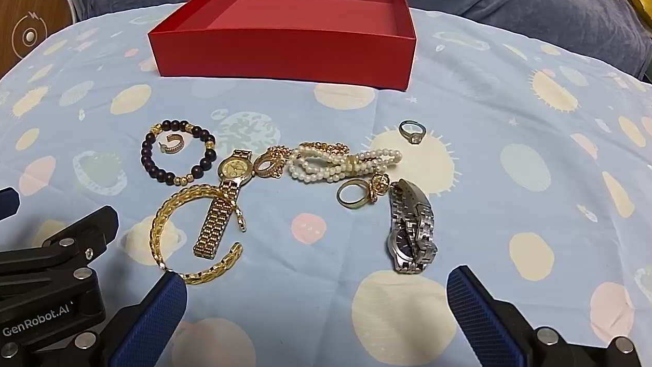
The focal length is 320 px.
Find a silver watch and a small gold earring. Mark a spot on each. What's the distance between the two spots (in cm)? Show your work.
Silver watch: pixel (409, 228), depth: about 16.3 cm
Small gold earring: pixel (172, 148), depth: about 21.5 cm
Gap in the image plane: about 16.0 cm
Depth gap = 21.5 - 16.3 = 5.2 cm
Straight-line distance = sqrt(gap in the image plane^2 + depth gap^2) = sqrt(16.0^2 + 5.2^2) = 16.8 cm
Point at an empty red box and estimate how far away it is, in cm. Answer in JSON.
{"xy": [283, 53], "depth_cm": 25.2}
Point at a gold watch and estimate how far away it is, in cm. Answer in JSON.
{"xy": [225, 204], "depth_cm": 18.5}
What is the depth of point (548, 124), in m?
0.237
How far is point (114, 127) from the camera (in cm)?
23.8
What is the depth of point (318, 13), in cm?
38.0
